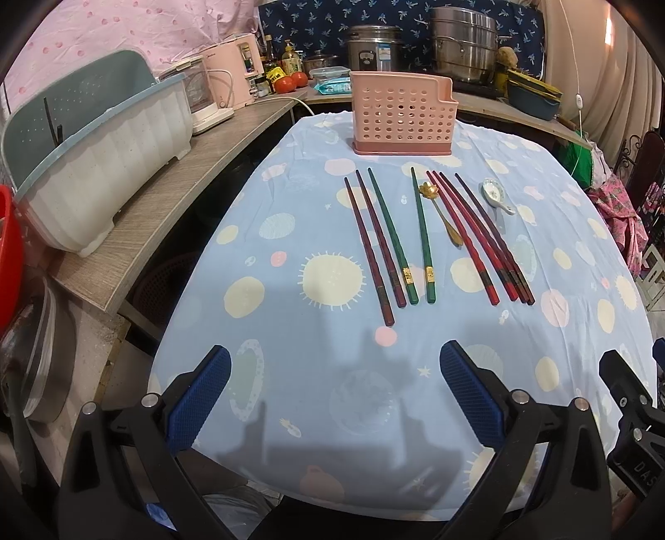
<question>From this vantage point, how far off is the pink perforated utensil holder at (401,111)? Use centimeters. Roughly is fine. Leave out the unit.</question>
<answer>35</answer>
<question>From this vantage point, how far off is the white ceramic spoon at (496,195)? Use centimeters. Roughly is fine. Leave out the unit.</question>
<answer>32</answer>
<question>From this vantage point, how far off is the gold spoon at (442,212)? Use centimeters. Roughly is fine. Leave out the unit.</question>
<answer>31</answer>
<question>From this vantage point, how far off is pixel (534,263)? Use centimeters. Roughly is fine. Leave out the unit.</question>
<answer>24</answer>
<question>From this vantage point, how far off is pixel (250,439)? Use centimeters. Roughly is fine. Leave out the unit.</question>
<answer>16</answer>
<question>From this vantage point, how far off is pixel (119,328)? Use centimeters. Roughly is fine. Leave out the unit.</question>
<answer>27</answer>
